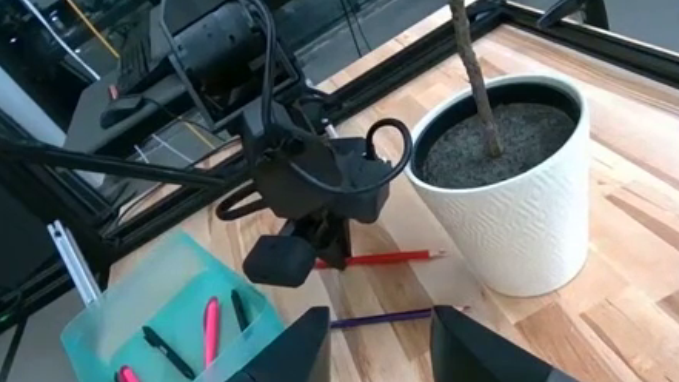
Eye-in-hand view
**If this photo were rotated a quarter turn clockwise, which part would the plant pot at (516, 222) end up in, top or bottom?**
Bottom

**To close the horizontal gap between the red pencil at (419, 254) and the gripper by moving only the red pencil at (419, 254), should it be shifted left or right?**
Left

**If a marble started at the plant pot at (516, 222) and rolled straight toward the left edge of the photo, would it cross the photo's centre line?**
Yes

